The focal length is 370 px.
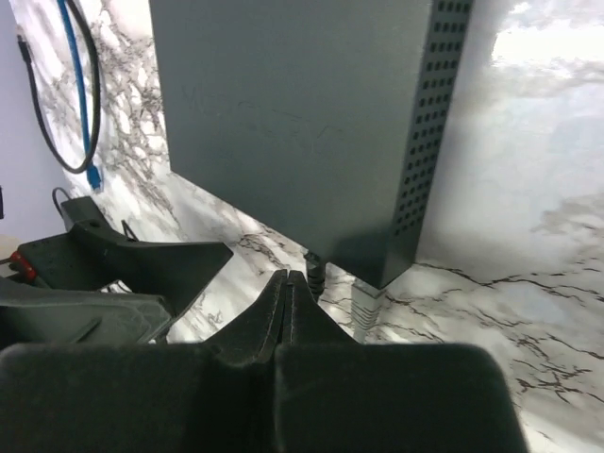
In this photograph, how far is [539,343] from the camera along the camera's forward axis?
0.128 m

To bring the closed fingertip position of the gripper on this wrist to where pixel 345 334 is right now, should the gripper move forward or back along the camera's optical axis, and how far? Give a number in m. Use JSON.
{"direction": "back", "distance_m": 0.067}

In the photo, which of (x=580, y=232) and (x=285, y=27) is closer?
(x=580, y=232)

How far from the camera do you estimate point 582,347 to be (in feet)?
0.388

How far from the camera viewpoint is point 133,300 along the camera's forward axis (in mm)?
172

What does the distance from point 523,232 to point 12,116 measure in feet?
2.097

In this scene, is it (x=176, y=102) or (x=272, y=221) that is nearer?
(x=272, y=221)

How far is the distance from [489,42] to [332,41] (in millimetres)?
47

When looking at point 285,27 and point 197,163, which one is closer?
point 285,27

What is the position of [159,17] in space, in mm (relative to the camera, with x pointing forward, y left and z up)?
(183, 73, 106)

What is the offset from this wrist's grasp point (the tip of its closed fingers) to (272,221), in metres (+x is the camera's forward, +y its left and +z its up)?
(0.024, 0.009, 0.023)

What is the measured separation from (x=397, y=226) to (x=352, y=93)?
0.153 ft

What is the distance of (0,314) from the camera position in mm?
179

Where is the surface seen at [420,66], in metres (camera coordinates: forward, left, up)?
(0.100, -0.031, 0.044)

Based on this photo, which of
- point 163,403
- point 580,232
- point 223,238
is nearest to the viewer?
point 163,403

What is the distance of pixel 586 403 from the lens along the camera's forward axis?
0.123 metres

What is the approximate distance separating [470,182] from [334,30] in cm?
6.7

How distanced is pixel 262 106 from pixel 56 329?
14.6 centimetres

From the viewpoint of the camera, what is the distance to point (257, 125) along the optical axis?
0.517ft

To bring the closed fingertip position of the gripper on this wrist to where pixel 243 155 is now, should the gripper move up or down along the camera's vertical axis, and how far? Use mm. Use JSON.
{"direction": "up", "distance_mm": 53}

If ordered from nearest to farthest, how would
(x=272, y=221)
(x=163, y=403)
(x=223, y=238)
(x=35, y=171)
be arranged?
(x=163, y=403), (x=272, y=221), (x=223, y=238), (x=35, y=171)

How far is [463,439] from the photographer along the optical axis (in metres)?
0.028

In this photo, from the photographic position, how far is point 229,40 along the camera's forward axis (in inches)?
5.96

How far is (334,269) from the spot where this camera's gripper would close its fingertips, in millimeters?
47

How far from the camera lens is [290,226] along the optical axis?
0.539 ft

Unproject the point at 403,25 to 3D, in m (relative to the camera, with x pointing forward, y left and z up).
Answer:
(0.099, -0.027, 0.055)

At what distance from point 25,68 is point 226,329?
1.970ft
